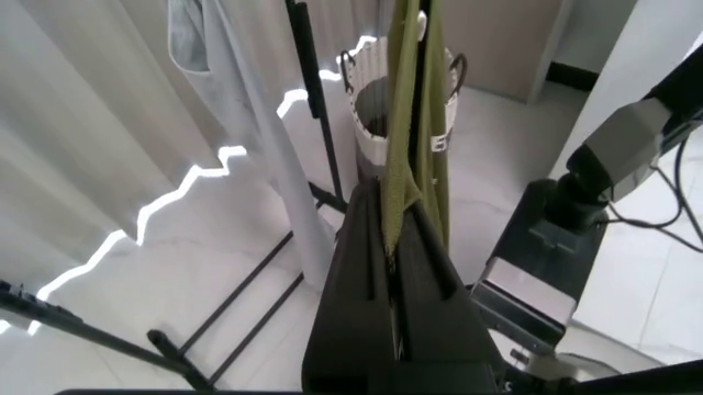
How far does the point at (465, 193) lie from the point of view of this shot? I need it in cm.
The point at (465, 193) lies at roughly 131.2 cm from the camera.
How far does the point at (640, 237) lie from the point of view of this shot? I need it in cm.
The point at (640, 237) lies at roughly 108.7 cm from the camera.
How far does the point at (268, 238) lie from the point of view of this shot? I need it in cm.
The point at (268, 238) lies at roughly 128.4 cm from the camera.
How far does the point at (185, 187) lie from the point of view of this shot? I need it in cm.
The point at (185, 187) lies at roughly 145.1 cm from the camera.
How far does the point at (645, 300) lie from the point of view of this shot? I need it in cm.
The point at (645, 300) lies at roughly 98.8 cm from the camera.
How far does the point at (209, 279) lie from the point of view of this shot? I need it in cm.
The point at (209, 279) lies at roughly 121.4 cm from the camera.
